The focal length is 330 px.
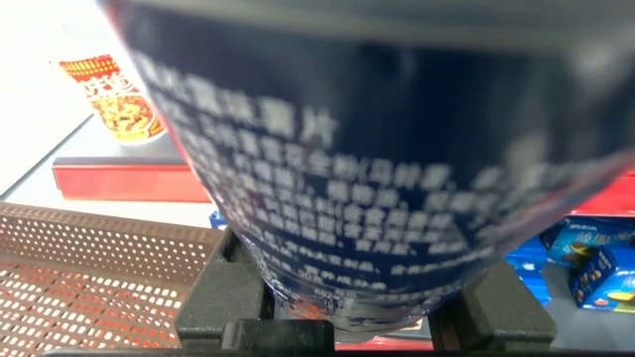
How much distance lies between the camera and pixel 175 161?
0.348 metres

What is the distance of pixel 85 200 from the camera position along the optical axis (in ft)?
1.312

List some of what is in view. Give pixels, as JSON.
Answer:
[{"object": "orange mesh cart", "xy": [99, 268]}]
